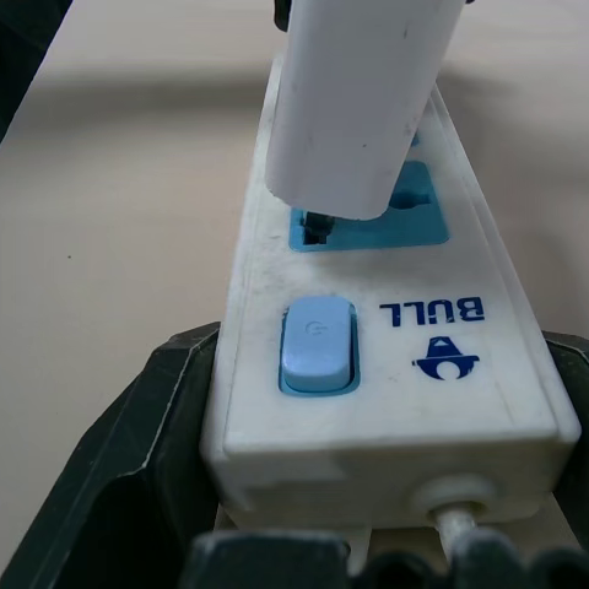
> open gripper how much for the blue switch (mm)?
12 mm
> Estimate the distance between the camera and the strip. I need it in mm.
72 mm
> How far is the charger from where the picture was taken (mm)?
69 mm
